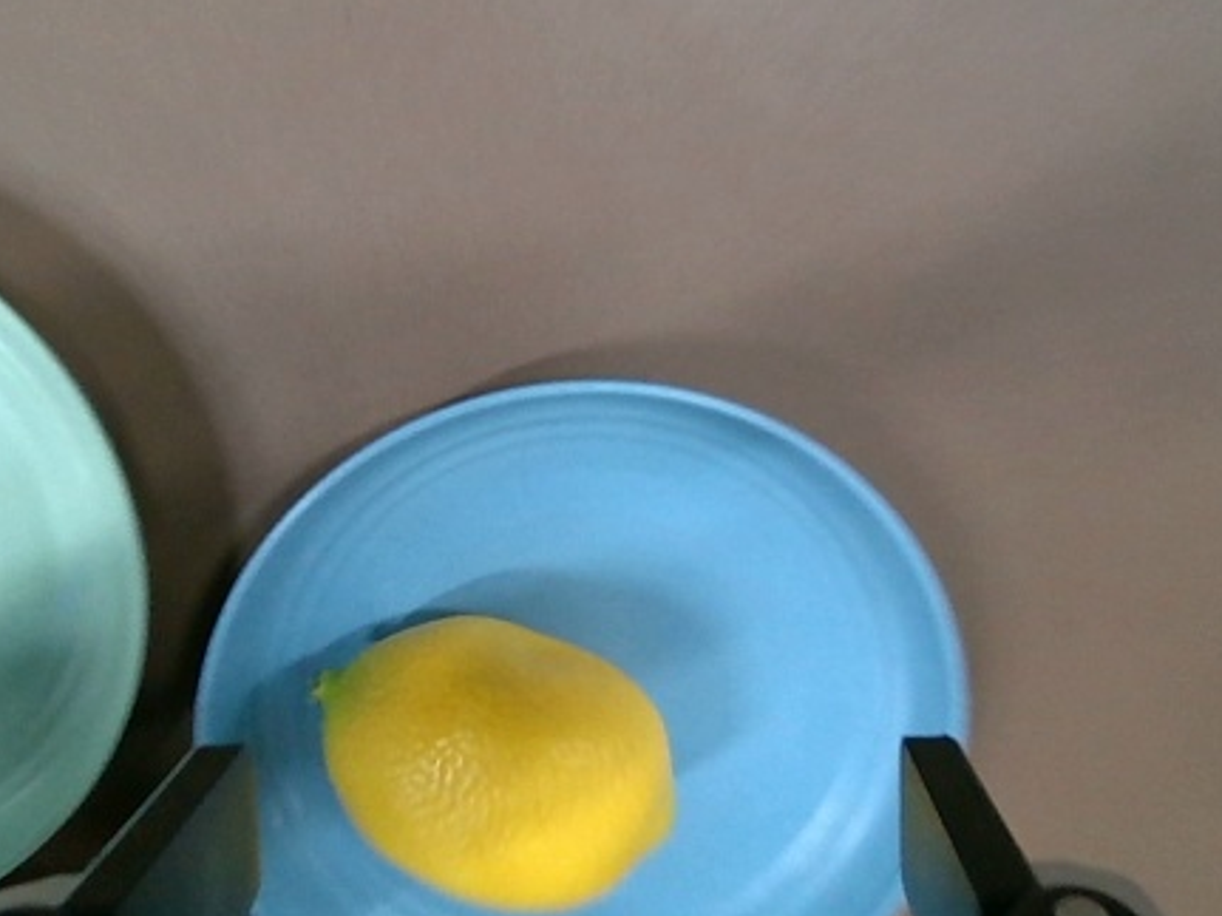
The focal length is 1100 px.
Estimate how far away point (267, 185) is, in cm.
28.0
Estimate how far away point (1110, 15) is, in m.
0.288
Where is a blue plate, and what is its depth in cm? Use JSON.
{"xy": [650, 523], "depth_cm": 29.8}
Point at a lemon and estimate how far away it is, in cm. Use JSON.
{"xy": [497, 761], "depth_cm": 25.3}
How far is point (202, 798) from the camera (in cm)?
13.1
